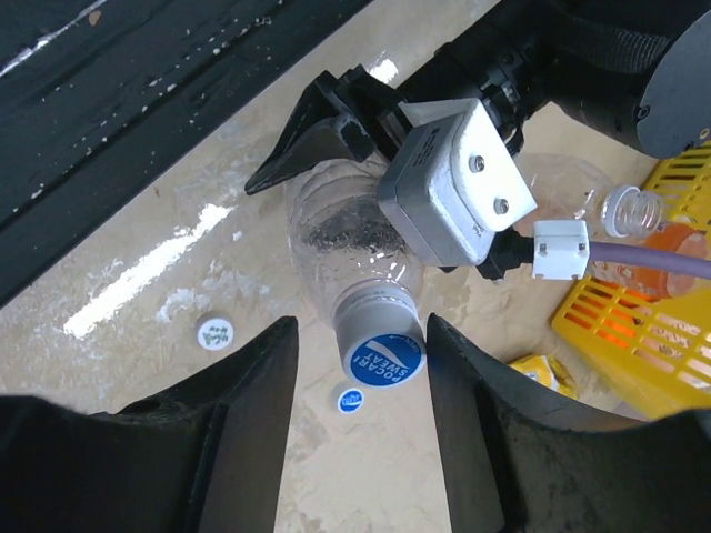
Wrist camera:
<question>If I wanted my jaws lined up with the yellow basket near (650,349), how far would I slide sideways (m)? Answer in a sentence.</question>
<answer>The left/right displacement of the yellow basket near (650,349) relative to the tool tip is 0.297m to the right.</answer>
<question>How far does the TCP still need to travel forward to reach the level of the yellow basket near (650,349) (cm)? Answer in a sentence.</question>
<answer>Looking down the gripper's axis, the fingertips are behind the yellow basket near (650,349) by 14.4cm.</answer>
